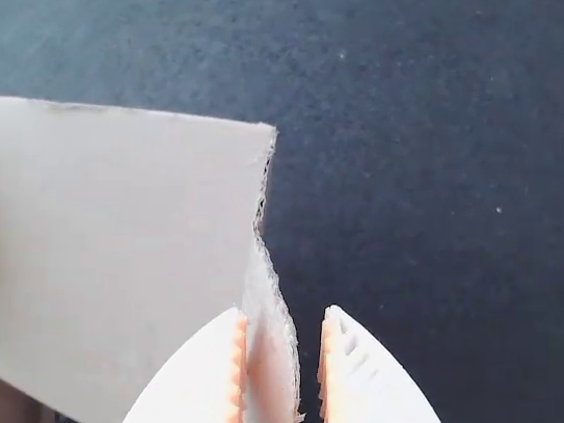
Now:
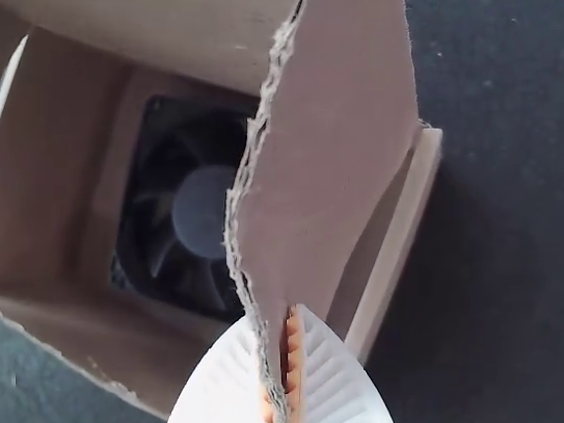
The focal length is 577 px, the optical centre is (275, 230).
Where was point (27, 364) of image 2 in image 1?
out of view
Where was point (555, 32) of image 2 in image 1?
[427, 309]
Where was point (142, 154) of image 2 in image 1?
out of view
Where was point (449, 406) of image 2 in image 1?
out of view
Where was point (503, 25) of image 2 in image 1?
[371, 311]
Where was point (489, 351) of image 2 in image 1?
out of view
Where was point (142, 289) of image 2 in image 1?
out of view
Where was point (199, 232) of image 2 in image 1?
out of view
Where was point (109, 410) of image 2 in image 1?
out of view
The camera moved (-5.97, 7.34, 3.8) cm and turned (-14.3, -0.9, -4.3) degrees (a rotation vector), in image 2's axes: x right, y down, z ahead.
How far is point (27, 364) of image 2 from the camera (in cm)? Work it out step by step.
Same point in image 1: out of view, so can't triangulate
Estimated depth: about 32.3 cm
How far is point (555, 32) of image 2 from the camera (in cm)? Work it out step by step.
Same point in image 1: (427, 309)
Lens distortion: too large to triangulate
Estimated depth: about 23.3 cm
